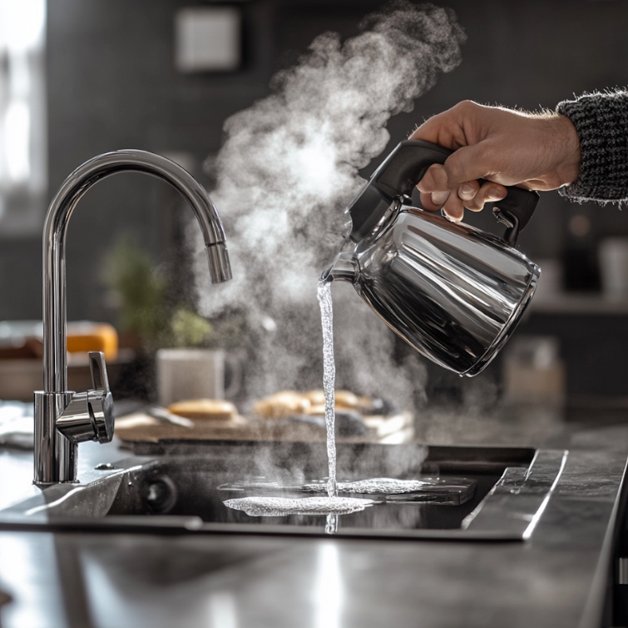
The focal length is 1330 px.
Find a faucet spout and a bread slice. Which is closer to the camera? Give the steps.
Faucet spout: pixel (56, 317), depth ≈ 128.6 cm
Bread slice: pixel (204, 409), depth ≈ 173.7 cm
Comparison: 128.6 < 173.7
Closer: faucet spout
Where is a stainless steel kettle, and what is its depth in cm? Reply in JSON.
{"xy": [436, 265], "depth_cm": 128.8}
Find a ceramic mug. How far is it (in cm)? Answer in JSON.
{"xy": [195, 375], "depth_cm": 189.1}
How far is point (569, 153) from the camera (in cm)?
142.2
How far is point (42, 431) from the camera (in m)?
1.278
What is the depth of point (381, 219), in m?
1.301
